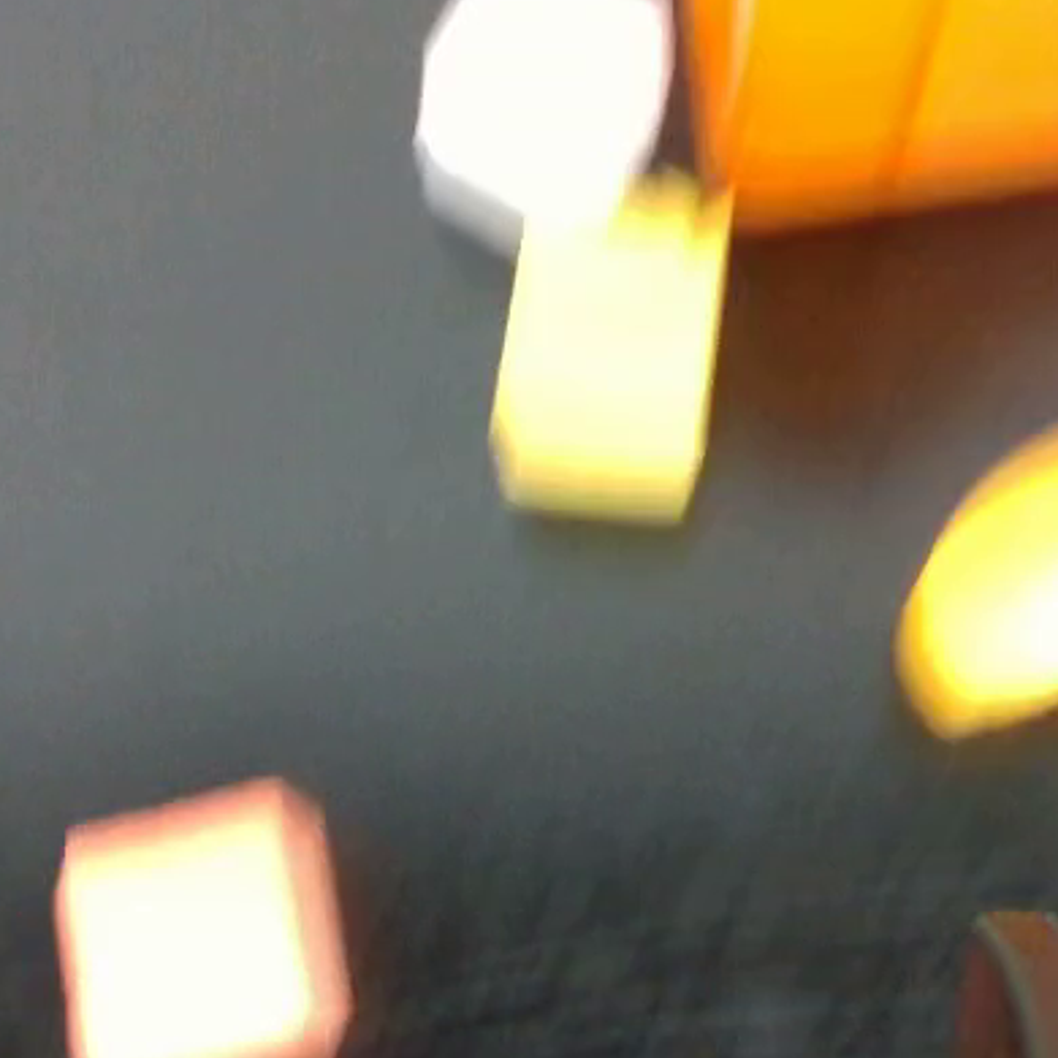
What's the yellow cube at [617, 302]'s width? In metres, please.
0.038

What's the physical length of the yellow cube at [617, 302]? In metres, please.
0.063

